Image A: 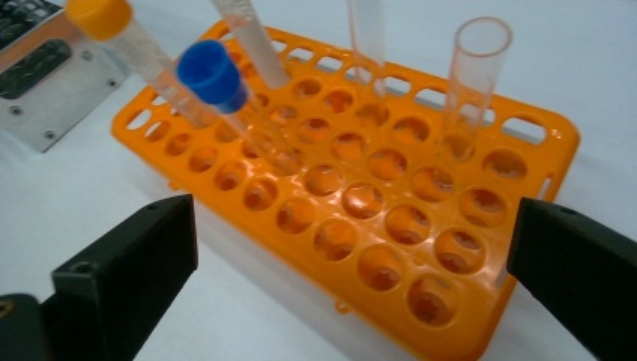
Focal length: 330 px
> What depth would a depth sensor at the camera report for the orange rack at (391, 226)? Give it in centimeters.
Roughly 13.9 centimetres
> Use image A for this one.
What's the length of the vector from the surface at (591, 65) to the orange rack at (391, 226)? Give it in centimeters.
Roughly 19.2 centimetres
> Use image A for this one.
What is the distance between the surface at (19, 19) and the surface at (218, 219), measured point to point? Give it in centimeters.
Roughly 24.1 centimetres
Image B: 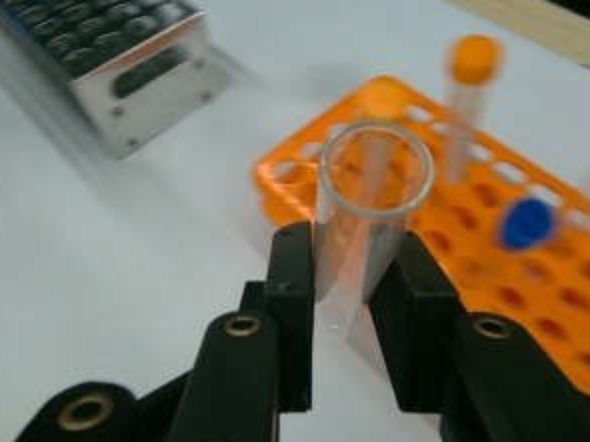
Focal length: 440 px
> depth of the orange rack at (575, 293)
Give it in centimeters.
Roughly 20.9 centimetres
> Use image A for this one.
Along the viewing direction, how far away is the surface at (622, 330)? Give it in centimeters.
Roughly 6.2 centimetres
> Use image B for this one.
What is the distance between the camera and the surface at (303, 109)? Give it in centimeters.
Roughly 35.0 centimetres
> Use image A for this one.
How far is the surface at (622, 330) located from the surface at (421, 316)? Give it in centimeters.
Roughly 6.6 centimetres
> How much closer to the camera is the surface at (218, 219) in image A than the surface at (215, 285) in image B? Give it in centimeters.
5.7 centimetres
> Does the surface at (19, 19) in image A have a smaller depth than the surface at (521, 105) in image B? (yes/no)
Yes
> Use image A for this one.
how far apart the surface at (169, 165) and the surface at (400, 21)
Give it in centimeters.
Roughly 21.9 centimetres
